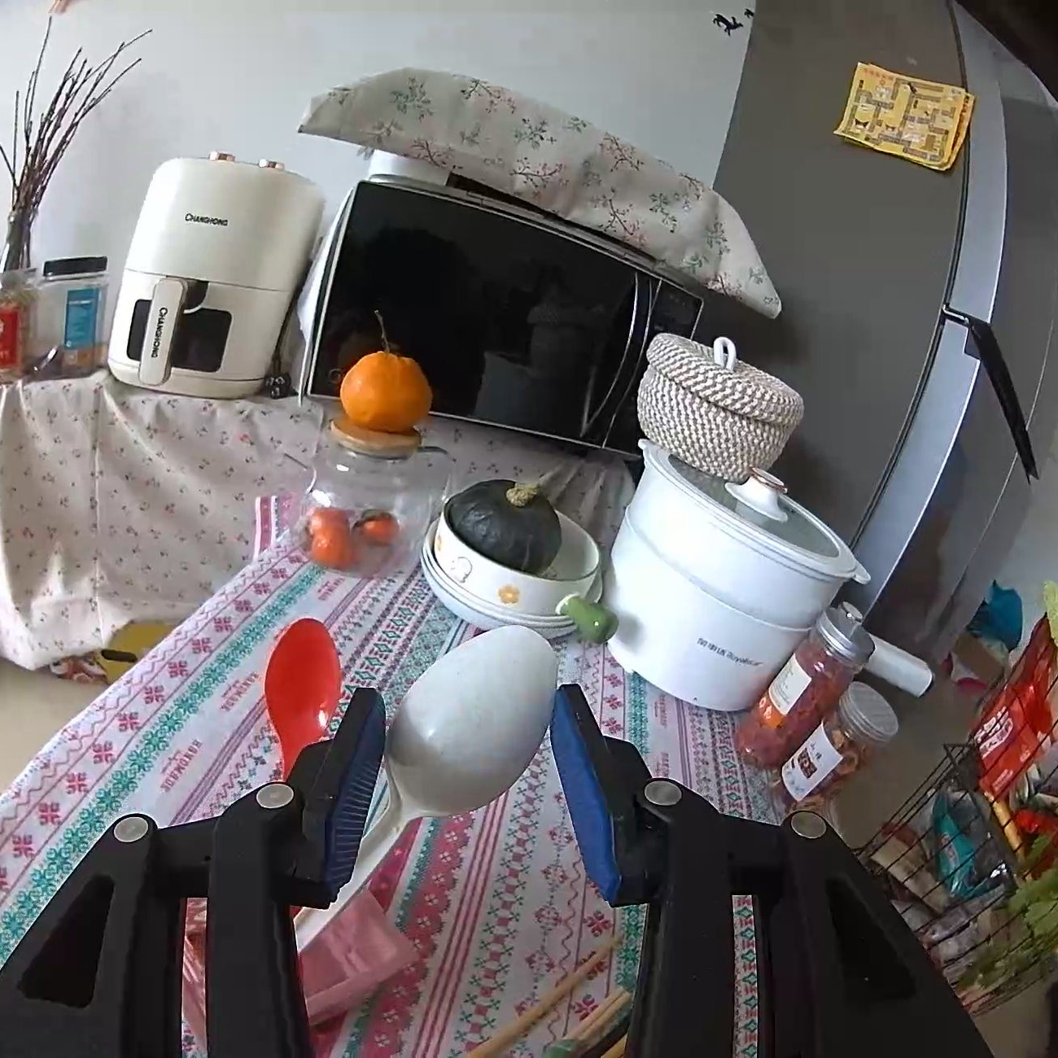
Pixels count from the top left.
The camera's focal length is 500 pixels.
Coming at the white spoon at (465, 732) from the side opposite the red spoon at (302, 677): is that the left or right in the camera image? Right
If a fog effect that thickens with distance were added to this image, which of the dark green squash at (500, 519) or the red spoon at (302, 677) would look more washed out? The dark green squash
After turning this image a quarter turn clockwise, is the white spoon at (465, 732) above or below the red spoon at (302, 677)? Below
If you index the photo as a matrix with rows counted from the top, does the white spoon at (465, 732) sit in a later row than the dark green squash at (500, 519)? Yes
